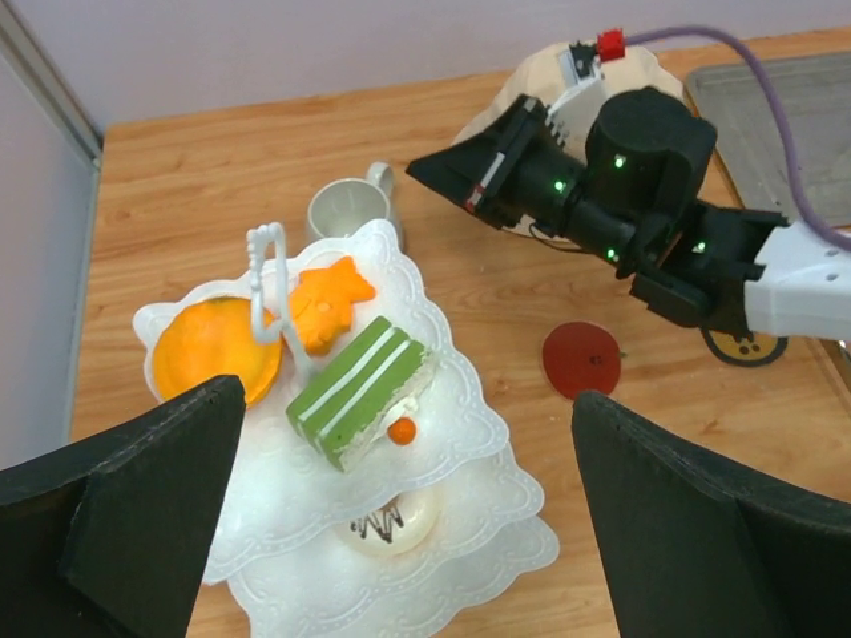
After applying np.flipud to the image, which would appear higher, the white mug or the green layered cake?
the green layered cake
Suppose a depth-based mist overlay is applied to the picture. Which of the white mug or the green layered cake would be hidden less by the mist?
the green layered cake
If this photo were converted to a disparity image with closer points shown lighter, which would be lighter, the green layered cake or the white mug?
the green layered cake
